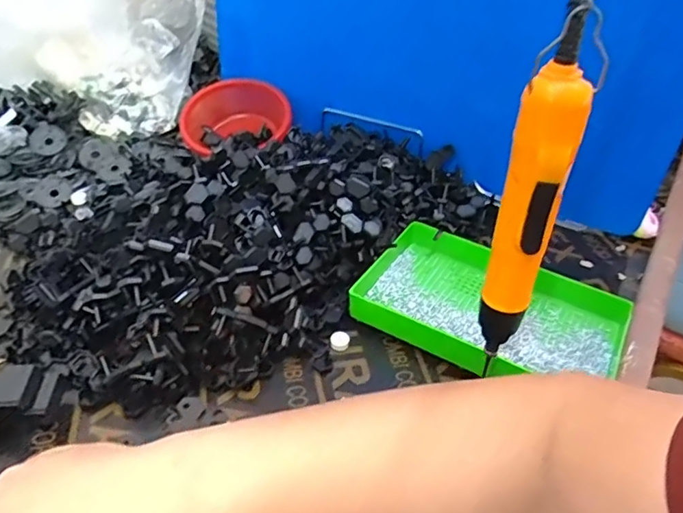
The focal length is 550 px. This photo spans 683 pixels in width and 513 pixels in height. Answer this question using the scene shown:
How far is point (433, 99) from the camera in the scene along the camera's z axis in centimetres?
63.1

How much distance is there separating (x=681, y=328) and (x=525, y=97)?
0.90 m

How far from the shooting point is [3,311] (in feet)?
1.76

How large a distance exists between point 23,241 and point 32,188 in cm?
11.6

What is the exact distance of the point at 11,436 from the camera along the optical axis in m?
0.46

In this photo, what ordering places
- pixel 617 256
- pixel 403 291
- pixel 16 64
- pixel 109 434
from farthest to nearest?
pixel 16 64 > pixel 617 256 > pixel 403 291 > pixel 109 434

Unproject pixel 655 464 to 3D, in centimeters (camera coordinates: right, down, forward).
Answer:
(15.7, 10.4, 26.7)

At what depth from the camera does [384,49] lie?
0.62 metres

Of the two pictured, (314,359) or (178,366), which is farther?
(314,359)

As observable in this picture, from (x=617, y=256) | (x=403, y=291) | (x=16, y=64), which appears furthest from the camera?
(x=16, y=64)

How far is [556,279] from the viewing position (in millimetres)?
555

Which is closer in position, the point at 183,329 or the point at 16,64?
the point at 183,329

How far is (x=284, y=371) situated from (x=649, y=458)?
0.30 m

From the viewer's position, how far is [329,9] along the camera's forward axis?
63.7 centimetres

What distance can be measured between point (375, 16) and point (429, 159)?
19.3cm

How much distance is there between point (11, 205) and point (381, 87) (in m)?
0.46

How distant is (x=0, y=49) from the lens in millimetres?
806

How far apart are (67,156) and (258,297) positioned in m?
0.39

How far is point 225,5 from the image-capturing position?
0.73m

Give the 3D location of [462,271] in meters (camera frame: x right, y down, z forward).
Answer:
(0.134, 0.016, 0.598)

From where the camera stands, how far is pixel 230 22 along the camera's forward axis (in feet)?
2.43

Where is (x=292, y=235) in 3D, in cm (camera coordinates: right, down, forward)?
(-4.8, -2.1, 55.1)

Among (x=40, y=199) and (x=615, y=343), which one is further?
(x=40, y=199)
